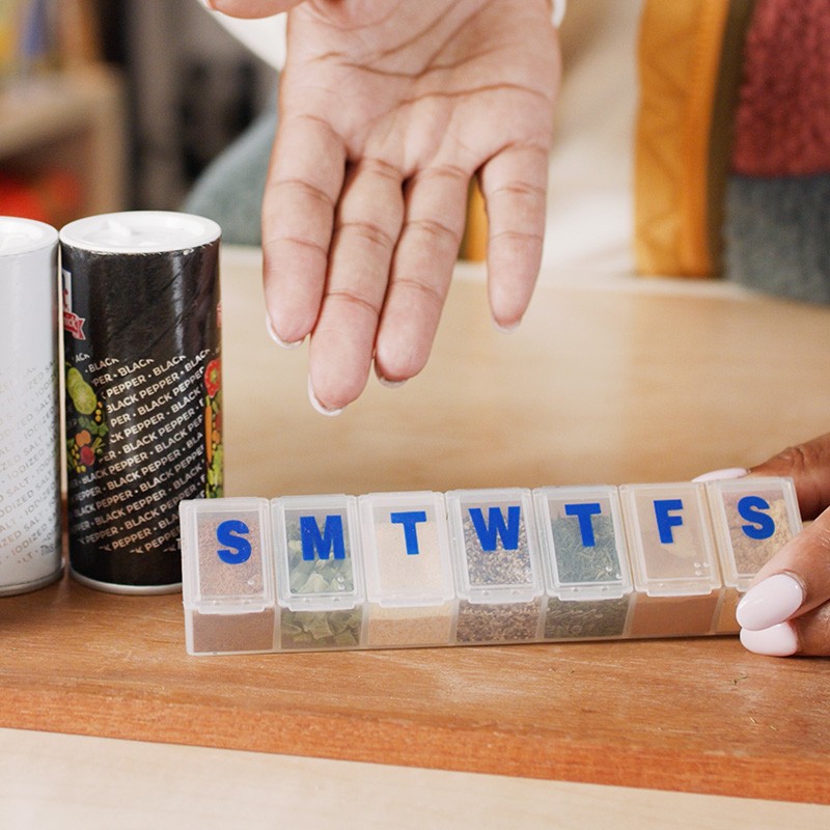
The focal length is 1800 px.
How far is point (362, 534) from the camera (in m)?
0.439
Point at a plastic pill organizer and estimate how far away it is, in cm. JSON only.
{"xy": [474, 564], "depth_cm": 43.6}
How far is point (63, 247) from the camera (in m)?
0.436
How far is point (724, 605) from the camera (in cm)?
44.2
